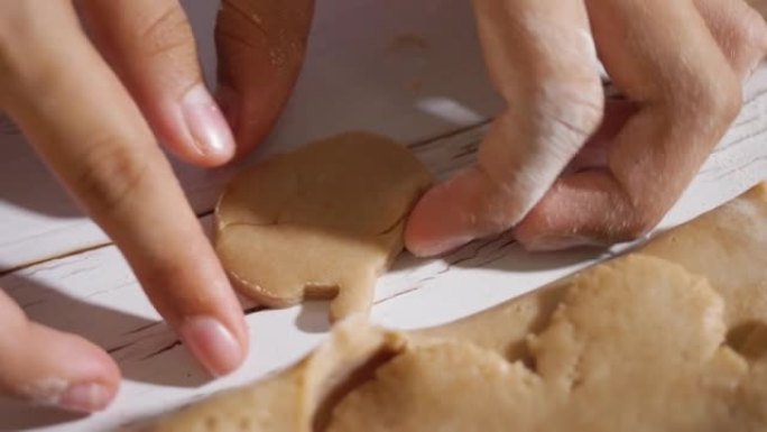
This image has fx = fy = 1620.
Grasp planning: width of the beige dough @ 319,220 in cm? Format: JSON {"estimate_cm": 4.9}
